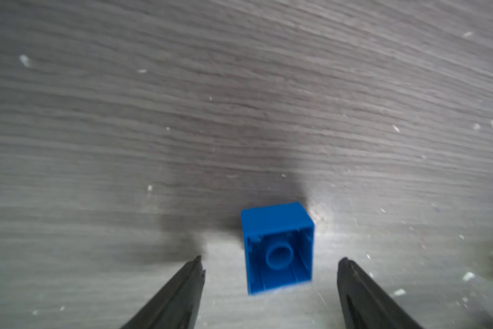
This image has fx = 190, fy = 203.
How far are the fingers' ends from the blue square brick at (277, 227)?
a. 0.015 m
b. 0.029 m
b. 0.029 m
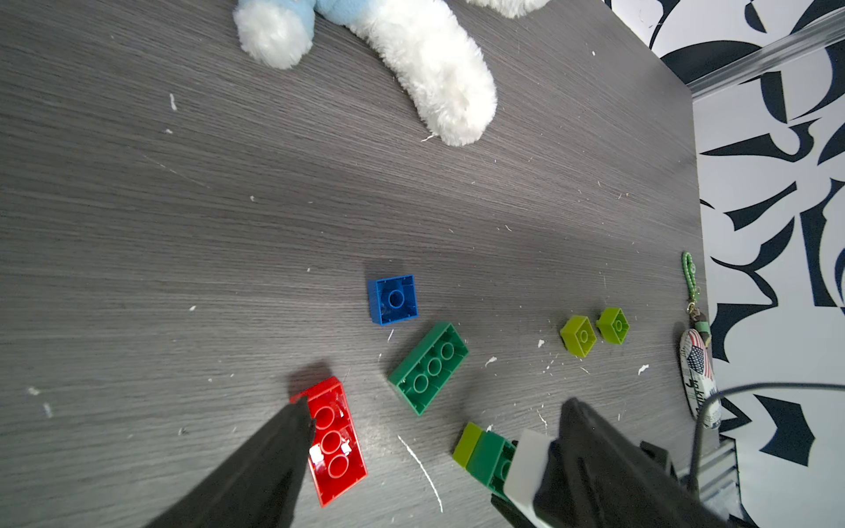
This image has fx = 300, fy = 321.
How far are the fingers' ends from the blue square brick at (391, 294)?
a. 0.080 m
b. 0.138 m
b. 0.138 m
